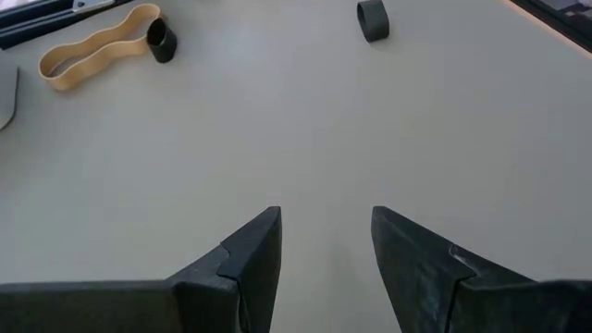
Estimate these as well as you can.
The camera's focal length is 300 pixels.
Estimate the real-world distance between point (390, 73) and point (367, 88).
2.7 cm
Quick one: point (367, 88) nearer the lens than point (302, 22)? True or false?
true
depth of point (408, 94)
24.3 cm
